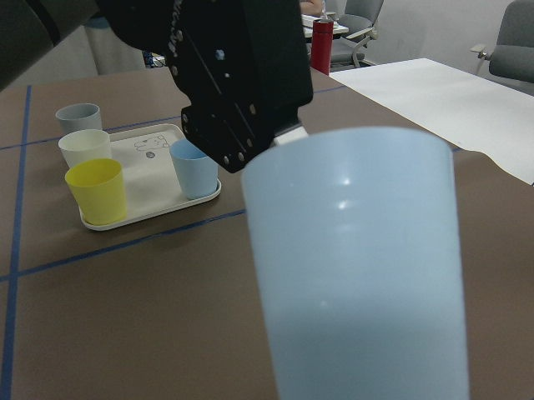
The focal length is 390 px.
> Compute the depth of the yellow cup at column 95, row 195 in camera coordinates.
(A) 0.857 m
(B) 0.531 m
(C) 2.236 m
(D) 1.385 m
B
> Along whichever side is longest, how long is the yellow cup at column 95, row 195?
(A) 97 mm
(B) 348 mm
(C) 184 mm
A
